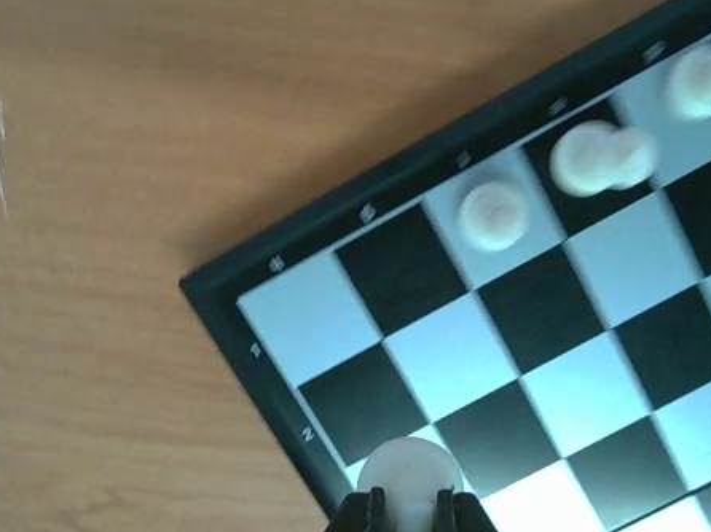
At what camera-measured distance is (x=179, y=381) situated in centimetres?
21.5

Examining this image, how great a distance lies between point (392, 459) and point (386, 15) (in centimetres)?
14.5

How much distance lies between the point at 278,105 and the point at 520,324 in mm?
102

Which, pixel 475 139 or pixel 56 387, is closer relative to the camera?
pixel 475 139

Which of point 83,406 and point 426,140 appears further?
point 83,406

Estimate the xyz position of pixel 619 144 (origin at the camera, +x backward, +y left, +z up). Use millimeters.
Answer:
(-141, -61, 28)

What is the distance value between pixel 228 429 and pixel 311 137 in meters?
0.103

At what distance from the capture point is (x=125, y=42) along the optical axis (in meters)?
0.202

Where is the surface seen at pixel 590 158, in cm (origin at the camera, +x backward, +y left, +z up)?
(-15.3, -5.9, 2.7)

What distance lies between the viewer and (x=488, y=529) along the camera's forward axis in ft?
0.245

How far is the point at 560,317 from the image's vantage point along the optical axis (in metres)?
0.186

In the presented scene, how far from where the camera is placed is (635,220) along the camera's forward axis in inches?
7.12

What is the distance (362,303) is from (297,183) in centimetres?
4.5

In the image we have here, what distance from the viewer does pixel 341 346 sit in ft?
0.632

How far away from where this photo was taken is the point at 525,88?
0.180m

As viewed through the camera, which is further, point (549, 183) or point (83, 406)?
point (83, 406)

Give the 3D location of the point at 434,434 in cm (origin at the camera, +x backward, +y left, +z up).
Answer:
(-19.4, -2.5, -5.4)

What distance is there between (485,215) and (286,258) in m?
0.061

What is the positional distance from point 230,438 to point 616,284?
138 millimetres

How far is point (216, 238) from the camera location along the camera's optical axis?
0.683 ft

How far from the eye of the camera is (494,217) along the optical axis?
181 mm
